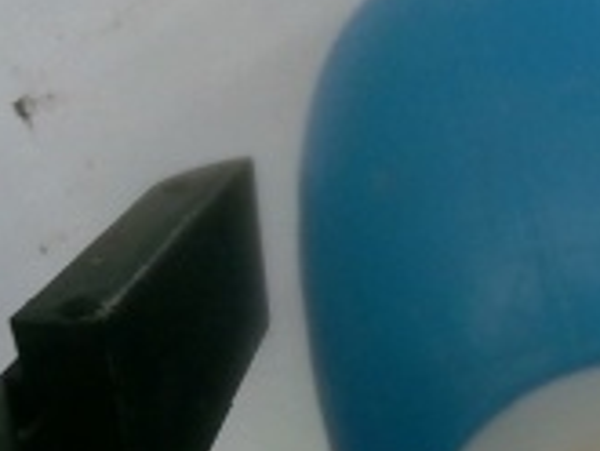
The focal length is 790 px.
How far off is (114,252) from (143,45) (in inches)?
6.47

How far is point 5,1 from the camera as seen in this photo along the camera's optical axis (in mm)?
248

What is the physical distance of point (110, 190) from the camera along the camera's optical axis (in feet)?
0.830

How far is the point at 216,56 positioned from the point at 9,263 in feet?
0.309

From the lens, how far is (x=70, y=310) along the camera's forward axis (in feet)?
0.253

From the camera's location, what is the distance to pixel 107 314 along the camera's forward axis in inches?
2.96

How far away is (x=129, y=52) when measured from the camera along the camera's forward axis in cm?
24.1

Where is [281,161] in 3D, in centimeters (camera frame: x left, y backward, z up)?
(0.4, -23.7, 1.9)

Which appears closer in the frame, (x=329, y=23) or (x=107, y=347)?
(x=107, y=347)

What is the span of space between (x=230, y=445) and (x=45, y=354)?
0.644 feet

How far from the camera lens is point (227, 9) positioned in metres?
0.230

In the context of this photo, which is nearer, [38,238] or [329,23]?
[329,23]

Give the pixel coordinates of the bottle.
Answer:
(587, 274)

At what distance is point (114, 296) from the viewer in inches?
3.04

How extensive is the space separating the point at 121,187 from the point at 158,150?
0.054 ft

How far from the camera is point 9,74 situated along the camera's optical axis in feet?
0.830

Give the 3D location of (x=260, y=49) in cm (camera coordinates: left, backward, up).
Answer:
(1.1, -23.0, 5.0)
